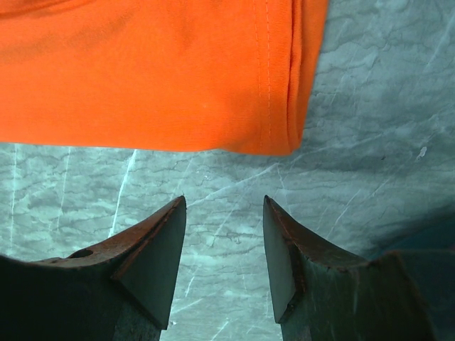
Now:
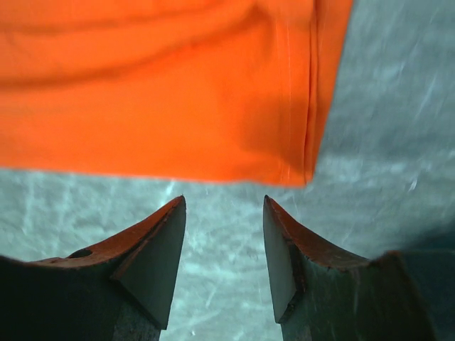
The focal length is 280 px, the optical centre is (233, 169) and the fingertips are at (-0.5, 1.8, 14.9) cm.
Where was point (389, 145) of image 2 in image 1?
[394, 102]
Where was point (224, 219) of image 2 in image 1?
[197, 195]
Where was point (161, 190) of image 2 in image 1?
[122, 162]
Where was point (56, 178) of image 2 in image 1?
out of view
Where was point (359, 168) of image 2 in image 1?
[357, 130]
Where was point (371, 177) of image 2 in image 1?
[371, 141]
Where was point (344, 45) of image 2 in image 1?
out of view
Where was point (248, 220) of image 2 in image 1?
[225, 196]
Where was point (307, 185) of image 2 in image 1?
[293, 153]
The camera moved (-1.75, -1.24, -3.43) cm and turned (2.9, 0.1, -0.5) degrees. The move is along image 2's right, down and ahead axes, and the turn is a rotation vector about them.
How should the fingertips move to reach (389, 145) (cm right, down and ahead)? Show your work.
In image 1: (394, 102)
Lens distortion: small
Without the rotation = (394, 102) rotated by (-2.9, -0.1, 0.5) degrees = (392, 118)
Parallax in y = 118 - 145 = -27 px
Pixels from centre = 118 - 169 = -51 px
Depth = (focal length * move down - pixels from centre * move ahead) / parallax = (280 * (-1.24) - (-51) * (-3.43)) / (-27) = (-347.2 - 174.93) / (-27) = -522.13 / (-27) = 19.3 cm
Right of the camera: about 10.9 cm
Down from the camera: about -1.6 cm
From the fingertips = (right, down, depth) - fingertips = (10.9, -1.6, 19.3) - (-0.5, 1.8, 14.9) = (11.4, -3.4, 4.4) cm
Between the fingers? no
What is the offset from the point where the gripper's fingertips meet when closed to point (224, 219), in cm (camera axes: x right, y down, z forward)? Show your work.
In image 1: (197, 195)
Lens distortion: small
Without the rotation = (197, 195) rotated by (-2.9, -0.1, 0.5) degrees = (196, 209)
Parallax in x = 196 - 224 = -28 px
Pixels from centre = 196 - 233 = -37 px
Depth = (focal length * move right - pixels from centre * move ahead) / parallax = (280 * (-1.75) - (-37) * (-3.43)) / (-28) = (-490 - 126.91) / (-28) = -616.91 / (-28) = 22.0 cm
Right of the camera = (x - centre x) * depth / focal length = (224 - 233) * 22.0 / 280 = -0.7 cm
Down from the camera = (y - centre y) * depth / focal length = (219 - 169) * 22.0 / 280 = 3.9 cm
From the fingertips = (right, down, depth) - fingertips = (-0.7, 3.9, 22.0) - (-0.5, 1.8, 14.9) = (-0.2, 2.1, 7.1) cm
Between the fingers? no
